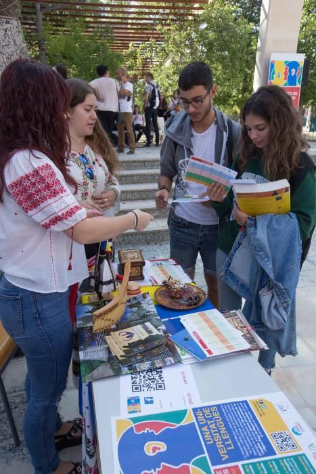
Prompt: The decorative ceramic plate near (183, 300) is less than 500 centimetres from camera, true?
[1] No
[2] Yes
Response: 2

Prompt: In this picture, how far from the camera is the spot at (196, 252)?
[1] 482 centimetres
[2] 274 centimetres
Response: 2

Prompt: Distance from the folk craft item near (113, 306) to the yellow book cover near (263, 198)?
[1] 76 centimetres
[2] 37 centimetres
[3] 154 centimetres
Response: 1

Prompt: Need depth of the rainbow striped booklet near (208, 173) from the camera.
[1] 472 centimetres
[2] 101 centimetres
[3] 1020 centimetres
[4] 219 centimetres
Response: 4

Prompt: how far away is the yellow book cover from the camera in this shot
[1] 58 centimetres
[2] 340 centimetres
[3] 104 centimetres
[4] 188 centimetres
Response: 4

Prompt: Camera distance of the brown sandal near (70, 436)?
[1] 62 centimetres
[2] 118 centimetres
[3] 224 centimetres
[4] 32 centimetres
Response: 3

Prompt: the depth at the spot at (13, 86)?
[1] 87 centimetres
[2] 49 centimetres
[3] 28 centimetres
[4] 154 centimetres
Response: 4

